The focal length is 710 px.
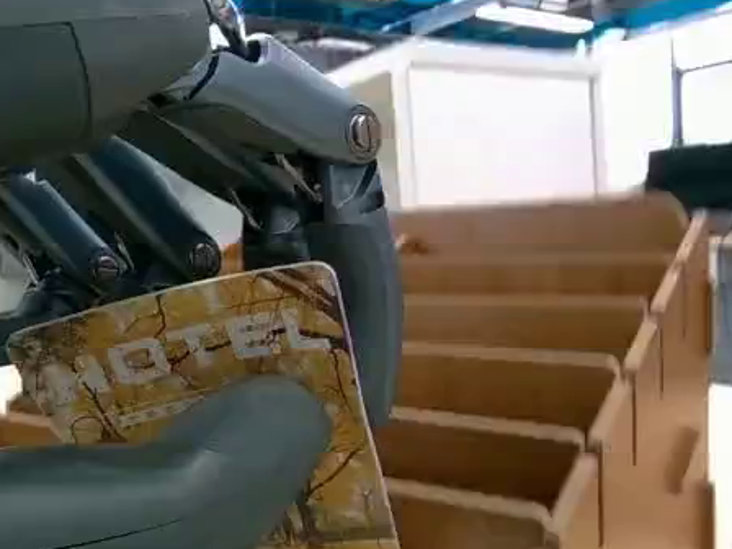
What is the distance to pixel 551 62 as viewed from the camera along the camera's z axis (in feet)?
1.770

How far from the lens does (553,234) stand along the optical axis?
27.8 centimetres

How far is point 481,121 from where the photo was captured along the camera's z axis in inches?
19.88

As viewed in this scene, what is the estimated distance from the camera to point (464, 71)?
48.8 cm

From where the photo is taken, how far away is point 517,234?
28.6 centimetres
